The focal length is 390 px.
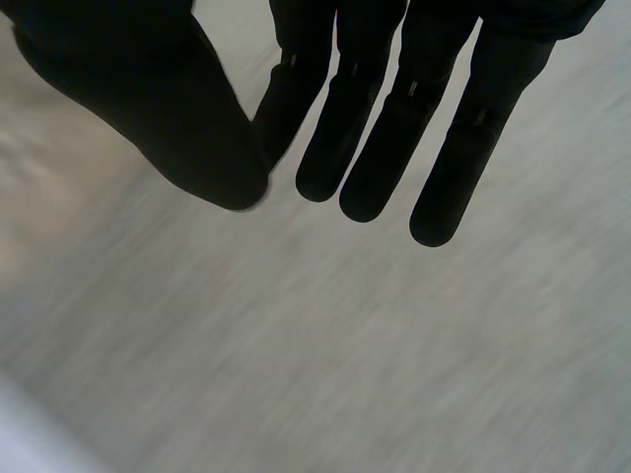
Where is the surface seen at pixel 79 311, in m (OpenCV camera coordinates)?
(-0.314, 0.106, 0.519)

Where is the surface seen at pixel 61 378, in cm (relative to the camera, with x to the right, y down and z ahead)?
(-32.6, 19.0, 50.1)

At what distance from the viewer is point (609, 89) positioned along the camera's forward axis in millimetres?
564

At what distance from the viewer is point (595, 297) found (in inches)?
19.90

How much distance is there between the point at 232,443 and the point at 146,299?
0.217 m

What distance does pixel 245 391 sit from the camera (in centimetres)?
49.3

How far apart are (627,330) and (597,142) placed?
261 mm

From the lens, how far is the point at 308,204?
0.546 meters

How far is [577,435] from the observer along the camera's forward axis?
0.471 meters

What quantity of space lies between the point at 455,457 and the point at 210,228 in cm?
42.9

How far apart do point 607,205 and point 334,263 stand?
385 millimetres

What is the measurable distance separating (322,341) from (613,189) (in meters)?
0.453

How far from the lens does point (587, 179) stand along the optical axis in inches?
21.22

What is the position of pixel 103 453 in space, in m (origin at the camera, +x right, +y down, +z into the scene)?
(-0.261, 0.276, 0.480)

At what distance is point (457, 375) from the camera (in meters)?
0.490

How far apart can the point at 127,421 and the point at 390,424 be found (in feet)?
1.088

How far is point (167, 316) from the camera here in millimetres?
516

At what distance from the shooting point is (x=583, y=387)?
48.3 centimetres

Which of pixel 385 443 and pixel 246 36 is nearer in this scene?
pixel 385 443

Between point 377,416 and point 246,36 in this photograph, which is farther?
point 246,36
